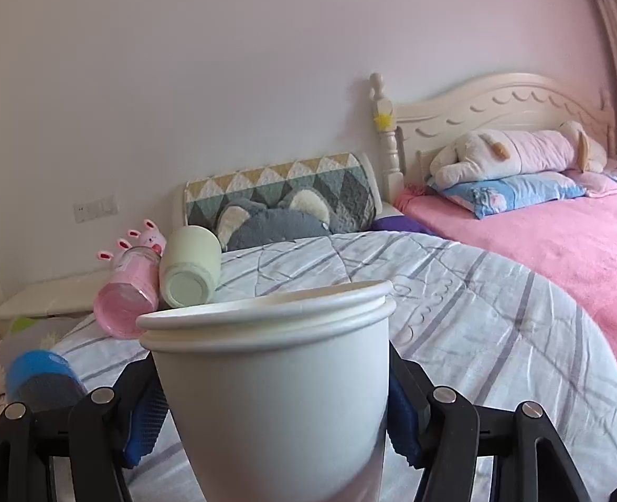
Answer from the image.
### Is point (x=147, y=381) farther from the camera than point (x=103, y=4)?
No

### how far apart point (x=505, y=34) and point (x=202, y=283)
No need to be exact.
177 centimeters

### Determine whether point (x=202, y=283) is positioned farther from the camera than point (x=295, y=376).
Yes

### What's the camera's distance to point (x=505, y=34)? No need to be exact.
113 centimeters

### Which is closest to the camera between point (x=83, y=166) and point (x=286, y=436)?
Point (x=286, y=436)

### How far off is point (x=83, y=166) from point (x=103, y=4)? No need to be exact.
79 centimeters

### Any idea how far point (x=286, y=436) is from point (x=147, y=381)? No need to be exact.
4 centimeters

